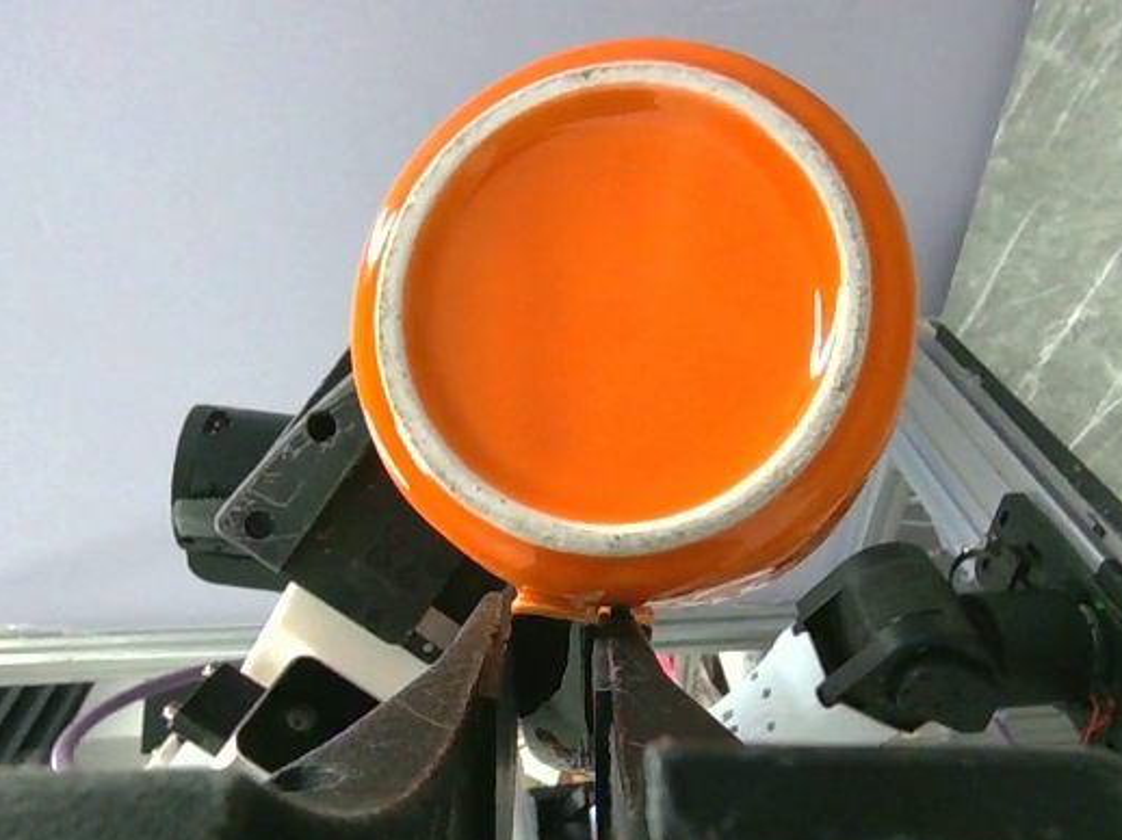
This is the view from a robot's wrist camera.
Prompt: Planning a pinch grasp: is the orange mug narrower than the 1.4 inches finger gap? (Y/N)
Response: N

Prompt: How far is the orange mug from where the picture was taken?
Response: It's roughly 4.7 inches from the lens.

